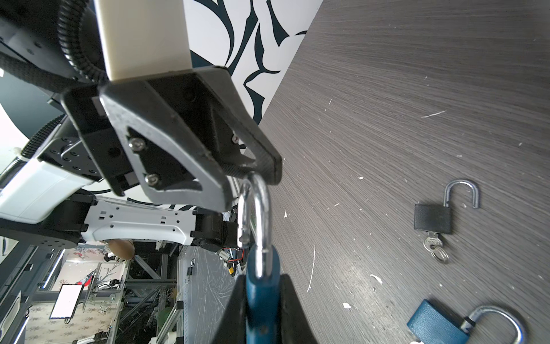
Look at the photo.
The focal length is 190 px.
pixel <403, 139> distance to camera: 0.271 m
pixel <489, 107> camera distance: 0.209 m
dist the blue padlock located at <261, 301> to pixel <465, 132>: 0.291 m
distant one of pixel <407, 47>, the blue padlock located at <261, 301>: pixel <407, 47>
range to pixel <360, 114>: 0.338 m
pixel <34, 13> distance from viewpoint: 0.116 m
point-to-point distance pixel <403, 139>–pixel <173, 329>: 0.973 m
